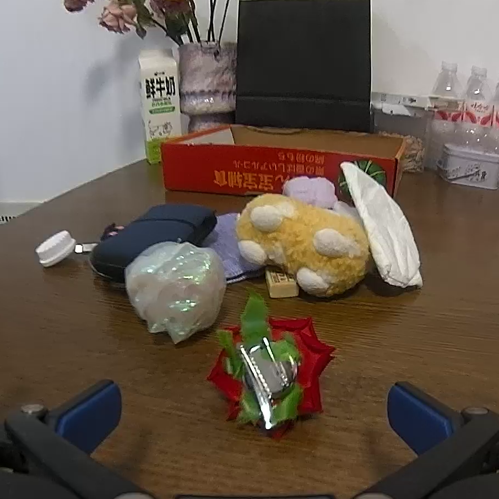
If the arm is centered on the yellow plush toy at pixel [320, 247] and needs to be centered on the white cap at pixel [57, 247], does it move right or left in the camera view?
1: right
2: left
-> 2
If I poke the left side of the white cap at pixel [57, 247], as seen in the image, does it move closer to the yellow plush toy?
1: no
2: yes
-> 2
